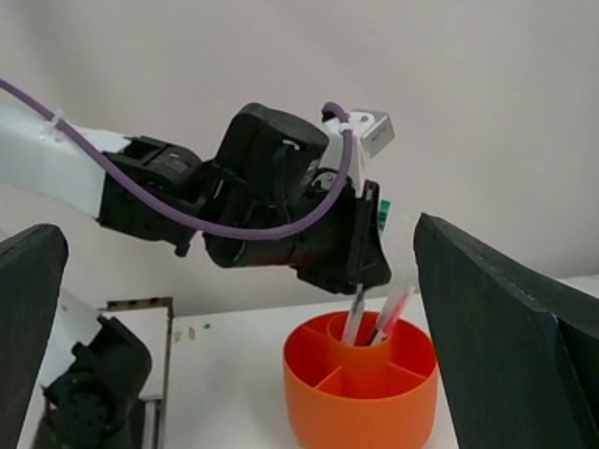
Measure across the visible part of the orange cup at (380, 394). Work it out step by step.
Actual size ≈ 13.7 cm
Endpoints: (284, 382), (436, 402)
Apparent size = √((436 - 284)² + (402 - 382)²) = 153 px
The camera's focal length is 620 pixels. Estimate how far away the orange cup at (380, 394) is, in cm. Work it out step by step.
Depth = focal length · actual size / apparent size = 620 · 13.7 / 153 = 55.5 cm
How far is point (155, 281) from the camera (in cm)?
87.8
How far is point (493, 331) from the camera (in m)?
0.099
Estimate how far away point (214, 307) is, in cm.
89.1
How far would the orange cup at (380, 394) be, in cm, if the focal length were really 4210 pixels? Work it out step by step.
Depth = focal length · actual size / apparent size = 4210 · 13.7 / 153 = 377.0 cm
